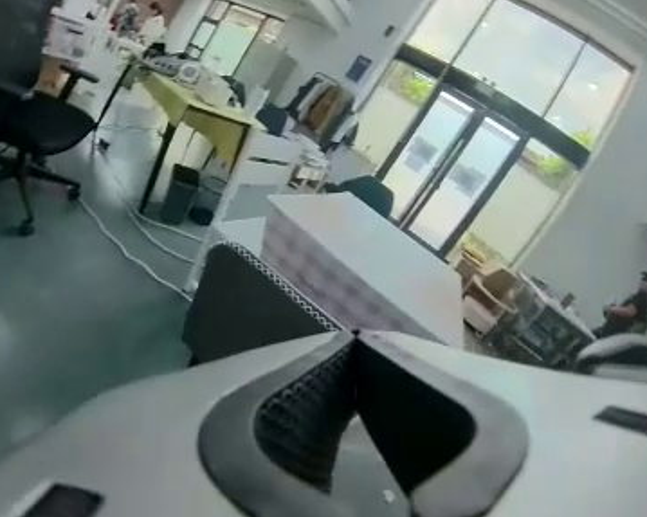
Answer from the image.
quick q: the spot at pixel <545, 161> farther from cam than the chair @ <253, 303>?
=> yes
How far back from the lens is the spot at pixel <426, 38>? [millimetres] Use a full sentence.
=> From the viewpoint of this photo, the spot at pixel <426, 38> is 3126 millimetres away.
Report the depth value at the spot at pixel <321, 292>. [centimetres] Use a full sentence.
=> The distance between the lens and the spot at pixel <321, 292> is 76.9 centimetres.
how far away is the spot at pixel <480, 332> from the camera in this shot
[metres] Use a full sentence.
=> The spot at pixel <480, 332> is at a depth of 2.742 metres.
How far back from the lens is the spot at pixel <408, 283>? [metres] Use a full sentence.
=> From where the picture was taken, the spot at pixel <408, 283> is about 0.818 metres away.
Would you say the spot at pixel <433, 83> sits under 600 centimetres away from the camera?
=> yes
